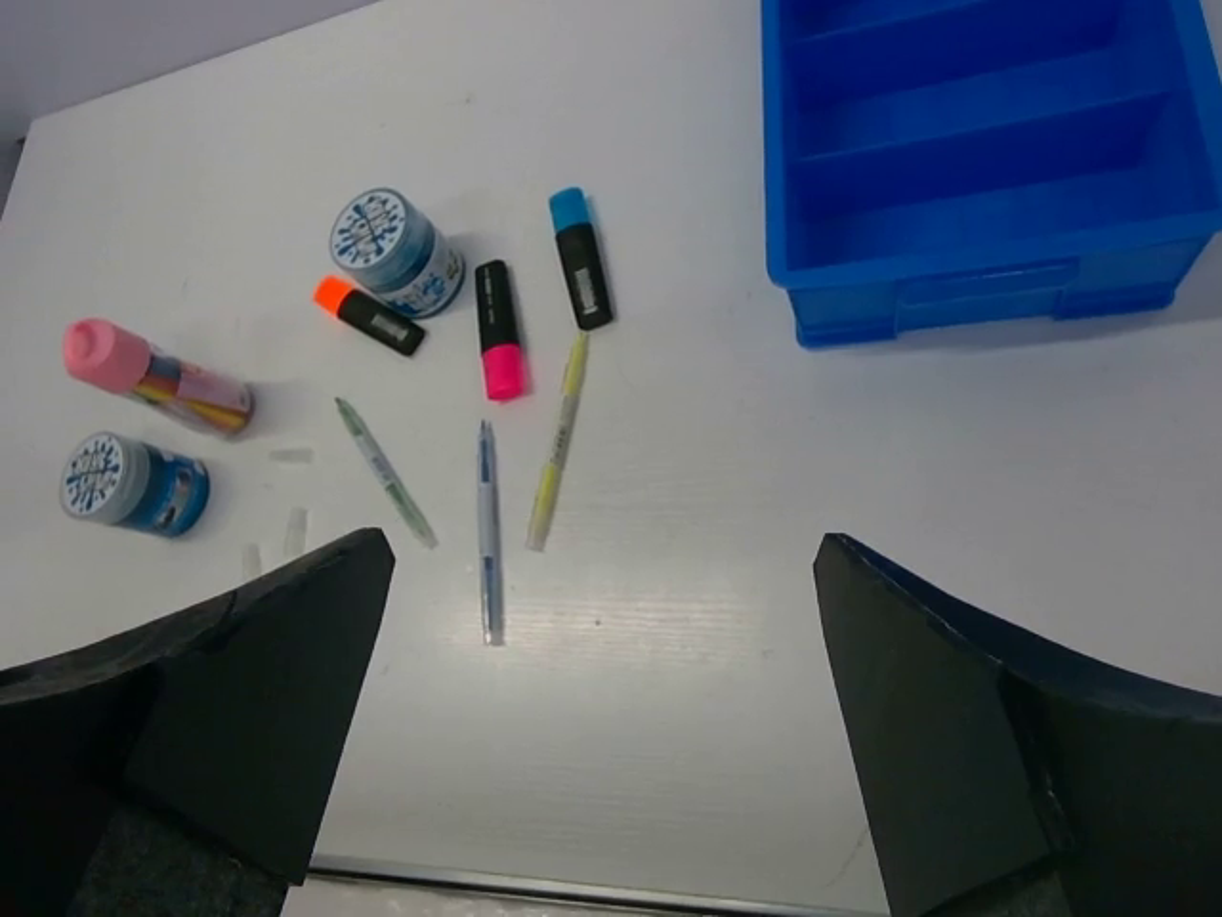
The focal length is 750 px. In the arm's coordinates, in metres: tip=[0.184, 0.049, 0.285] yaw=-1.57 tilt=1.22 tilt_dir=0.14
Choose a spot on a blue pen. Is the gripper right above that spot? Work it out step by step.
Blue pen: at (489, 520)
Spot straight below the gripper: (805, 646)
Error right in the picture ≈ -0.189 m
Error up in the picture ≈ 0.080 m
Picture right, in the arm's axes = (cos(yaw), sin(yaw)) = (cos(-1.57), sin(-1.57)) = (0.001, -1.000)
Picture up, in the arm's axes = (-sin(yaw), cos(yaw)) = (1.000, 0.001)
Move = error right × picture right + error up × picture up = -0.189 × (0.001, -1.000) + 0.080 × (1.000, 0.001) = (0.080, 0.189) m
Target = tip + move = (0.184, 0.049) + (0.080, 0.189) = (0.264, 0.238) m
Distance to move = √(0.080² + 0.189²) = 0.205 m
Lined up (within 0.02 m)? 0.205 ≥ 0.02, so no
